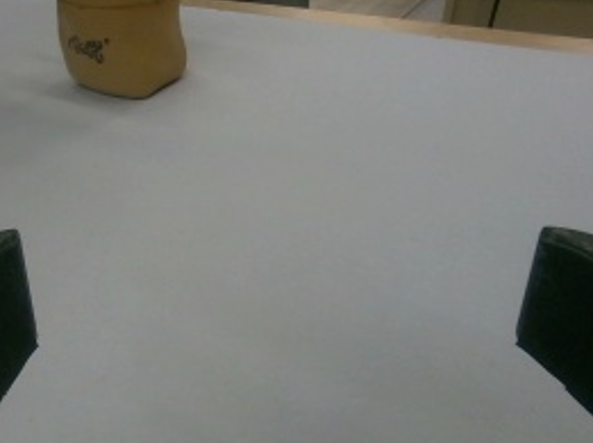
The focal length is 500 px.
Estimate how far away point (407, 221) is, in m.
0.212
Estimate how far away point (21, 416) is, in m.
0.157
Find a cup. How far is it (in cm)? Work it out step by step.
Location: (121, 44)
Edge pixels: (60, 43), (182, 43)
Span in the image = 182 - 60 = 122 px
Real span ≈ 8.1 cm
Depth = focal length * real span / span in the image = 500 * 8.1 / 122 = 33.2 cm
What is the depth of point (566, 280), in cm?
7.8
